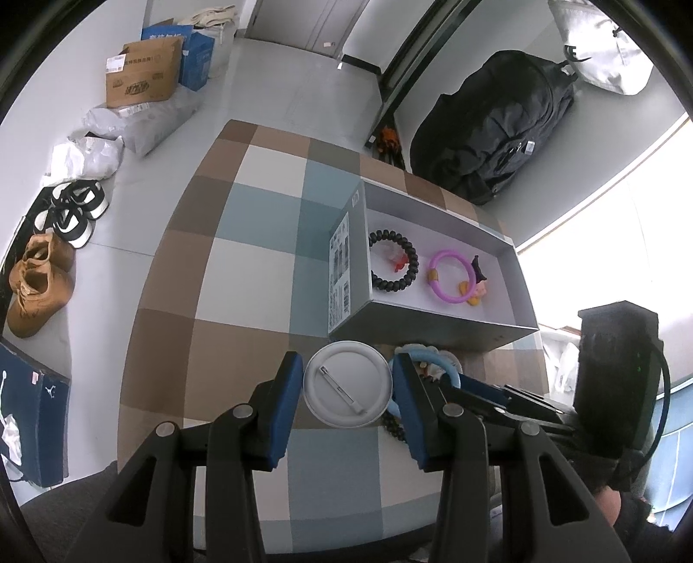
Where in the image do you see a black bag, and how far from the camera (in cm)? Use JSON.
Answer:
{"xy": [497, 129], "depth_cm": 37.4}

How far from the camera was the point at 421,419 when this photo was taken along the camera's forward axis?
0.076 m

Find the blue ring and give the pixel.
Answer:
(432, 356)

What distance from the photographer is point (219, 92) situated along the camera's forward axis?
88.3 cm

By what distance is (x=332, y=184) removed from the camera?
0.255m

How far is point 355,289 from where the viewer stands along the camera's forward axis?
15.5 cm

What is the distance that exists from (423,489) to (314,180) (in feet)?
0.952

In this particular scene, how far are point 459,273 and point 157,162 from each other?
0.918 meters

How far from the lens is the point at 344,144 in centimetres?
102.9

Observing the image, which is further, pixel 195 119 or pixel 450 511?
pixel 195 119

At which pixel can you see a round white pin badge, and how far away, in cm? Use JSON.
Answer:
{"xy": [346, 389], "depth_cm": 11.3}

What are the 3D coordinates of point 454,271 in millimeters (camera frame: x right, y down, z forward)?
(117, -25, 269)

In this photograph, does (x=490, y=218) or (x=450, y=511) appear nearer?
(x=450, y=511)

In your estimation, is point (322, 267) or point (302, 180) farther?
point (302, 180)

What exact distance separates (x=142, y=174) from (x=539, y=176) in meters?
1.066

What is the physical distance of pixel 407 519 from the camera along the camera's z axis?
0.467 feet

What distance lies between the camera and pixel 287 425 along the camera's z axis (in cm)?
8.4

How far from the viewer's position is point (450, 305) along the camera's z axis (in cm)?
24.6

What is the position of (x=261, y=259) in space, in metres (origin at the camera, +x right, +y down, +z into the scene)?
(-0.061, -0.026, 0.188)

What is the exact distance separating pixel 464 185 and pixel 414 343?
45.2 cm
